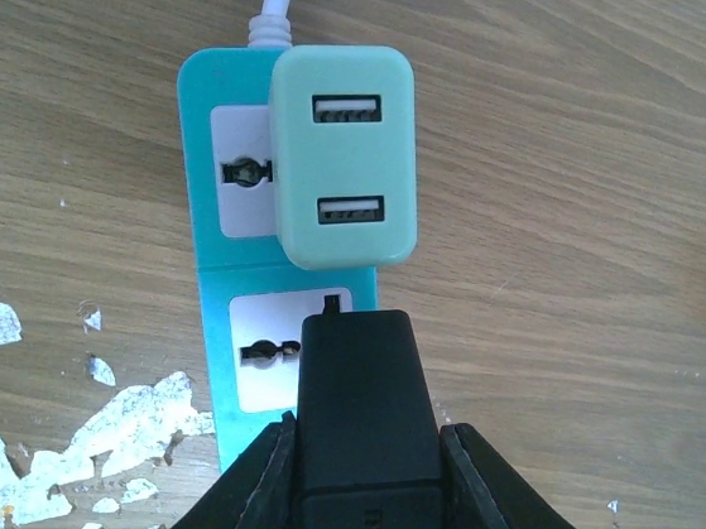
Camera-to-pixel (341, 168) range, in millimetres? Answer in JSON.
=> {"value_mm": 89}
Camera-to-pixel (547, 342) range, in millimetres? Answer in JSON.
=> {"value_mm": 187}
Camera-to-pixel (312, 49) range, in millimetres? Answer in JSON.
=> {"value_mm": 86}
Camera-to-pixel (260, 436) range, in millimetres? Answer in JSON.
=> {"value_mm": 87}
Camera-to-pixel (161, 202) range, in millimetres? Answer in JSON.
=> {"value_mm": 156}
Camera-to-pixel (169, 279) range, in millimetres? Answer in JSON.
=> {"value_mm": 160}
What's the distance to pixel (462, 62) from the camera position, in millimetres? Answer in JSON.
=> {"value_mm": 166}
